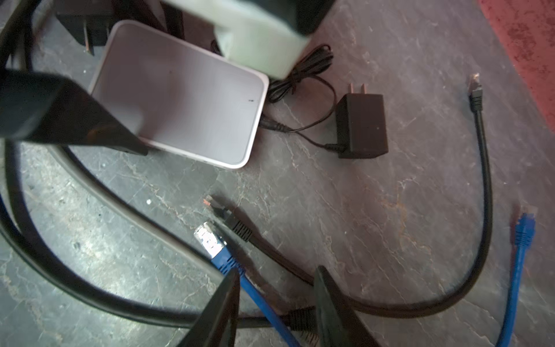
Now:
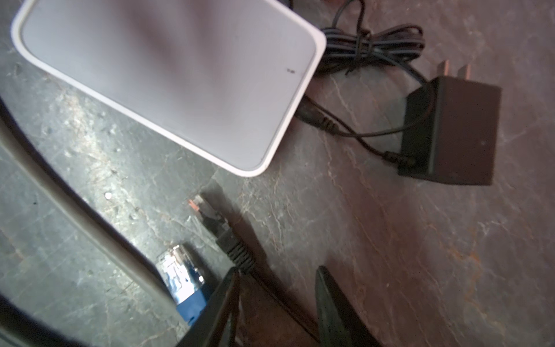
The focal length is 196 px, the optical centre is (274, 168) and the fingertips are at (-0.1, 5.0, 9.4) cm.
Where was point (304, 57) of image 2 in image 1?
[257, 90]
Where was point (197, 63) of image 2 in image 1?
[192, 105]
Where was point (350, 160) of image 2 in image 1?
[305, 153]
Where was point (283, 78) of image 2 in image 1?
[247, 105]
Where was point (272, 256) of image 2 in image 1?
[264, 225]
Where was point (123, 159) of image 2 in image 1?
[155, 176]
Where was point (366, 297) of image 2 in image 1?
[332, 243]
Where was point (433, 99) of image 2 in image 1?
[346, 107]
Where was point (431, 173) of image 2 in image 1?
[352, 151]
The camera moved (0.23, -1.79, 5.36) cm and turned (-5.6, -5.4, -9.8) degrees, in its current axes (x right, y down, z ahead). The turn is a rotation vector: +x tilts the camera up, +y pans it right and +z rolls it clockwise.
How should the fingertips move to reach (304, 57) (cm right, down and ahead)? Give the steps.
Same point in image 1: (257, 90)
Lens distortion: small, but non-square pixels can throw off triangulation
Estimated depth ≈ 8.7 cm
Right of the camera ≈ 1.3 cm
Down from the camera ≈ -4.6 cm
From the fingertips = (right, down, depth) - fingertips = (1.3, -4.6, 8.7) - (-0.1, 5.0, 9.4) = (1.4, -9.6, -0.7) cm
Would the fingertips close on that exact spot? no
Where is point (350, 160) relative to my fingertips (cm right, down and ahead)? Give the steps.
Same point in image 1: (305, 153)
Lens distortion: small
Corrected for the turn = (305, 153) rotated by (5.6, 5.4, 9.8) degrees = (329, 140)
Parallax in x = 329 - 350 = -21 px
Pixels from centre = 329 - 274 = 55 px
Depth = (focal length × move right - pixels from centre × move ahead) / parallax = (196 × 0.23 - 55 × 5.36) / (-21) = (45.08 - 294.8) / (-21) = -249.72 / (-21) = 11.9 cm
Right of the camera = (x - centre x) × depth / focal length = (350 - 274) × 11.9 / 196 = 4.6 cm
Down from the camera = (y - centre y) × depth / focal length = (160 - 168) × 11.9 / 196 = -0.5 cm
From the fingertips = (right, down, depth) - fingertips = (4.6, -0.5, 11.9) - (-0.1, 5.0, 9.4) = (4.7, -5.5, 2.5) cm
Would the fingertips close on that exact spot? no
